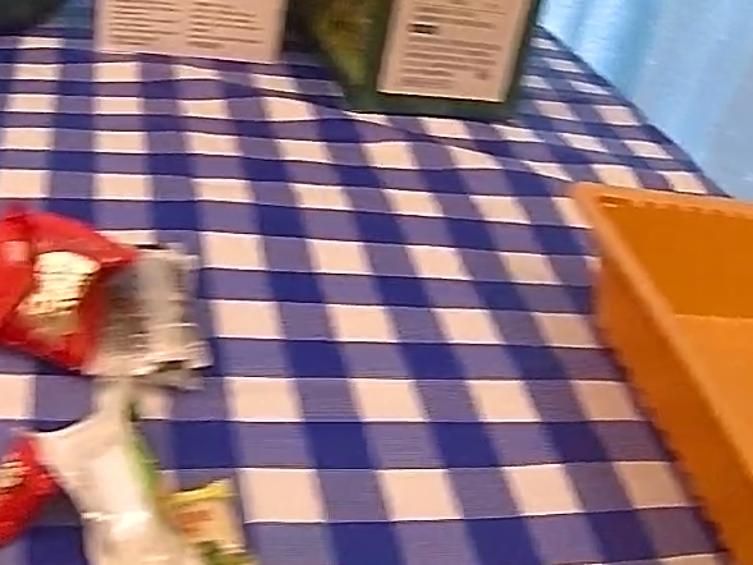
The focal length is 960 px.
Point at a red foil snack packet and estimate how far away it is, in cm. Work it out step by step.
Pixel: (40, 267)
Endpoints: (31, 353), (63, 217)
Apparent size = √((63 - 31)² + (353 - 217)²) = 140 px
True size ≈ 6.3 cm
Distance from the camera = focal length × true size / apparent size = 960 × 6.3 / 140 = 43.2 cm
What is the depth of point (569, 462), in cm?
40.5
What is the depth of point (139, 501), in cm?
32.5
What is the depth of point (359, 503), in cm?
37.2
